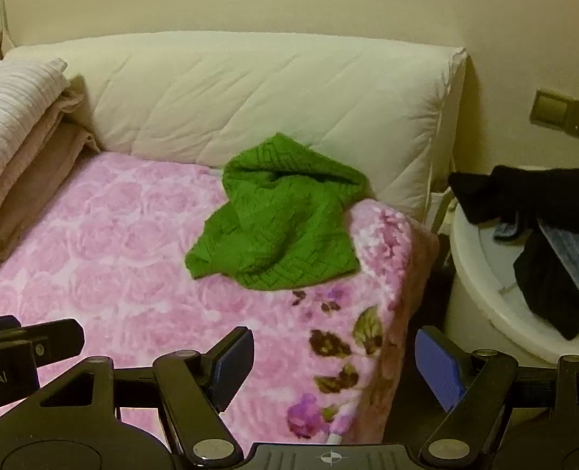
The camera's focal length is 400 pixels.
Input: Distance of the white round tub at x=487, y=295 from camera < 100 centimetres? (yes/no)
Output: yes
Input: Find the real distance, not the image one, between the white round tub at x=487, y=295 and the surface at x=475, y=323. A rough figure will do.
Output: approximately 10 centimetres
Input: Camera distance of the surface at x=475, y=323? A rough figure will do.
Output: approximately 63 centimetres
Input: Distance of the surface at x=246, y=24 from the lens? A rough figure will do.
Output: approximately 82 centimetres
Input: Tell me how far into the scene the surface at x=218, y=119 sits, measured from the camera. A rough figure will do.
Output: approximately 78 centimetres
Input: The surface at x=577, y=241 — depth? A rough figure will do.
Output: approximately 47 centimetres
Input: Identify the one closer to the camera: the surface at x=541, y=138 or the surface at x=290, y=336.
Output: the surface at x=290, y=336
